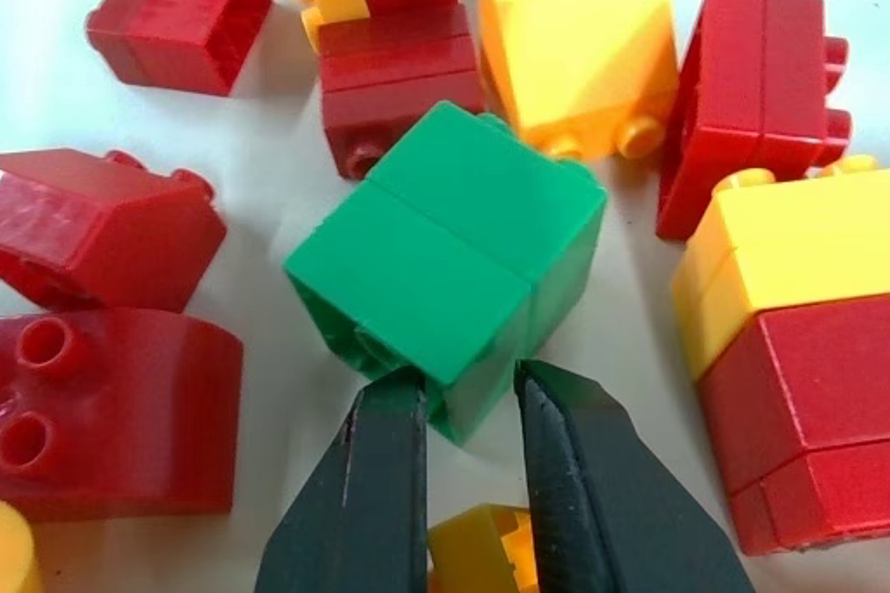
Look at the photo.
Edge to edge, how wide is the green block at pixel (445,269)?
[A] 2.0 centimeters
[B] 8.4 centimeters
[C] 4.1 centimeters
[C] 4.1 centimeters
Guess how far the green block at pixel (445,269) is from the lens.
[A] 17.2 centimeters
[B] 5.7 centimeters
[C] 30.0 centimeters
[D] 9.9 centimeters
[D] 9.9 centimeters
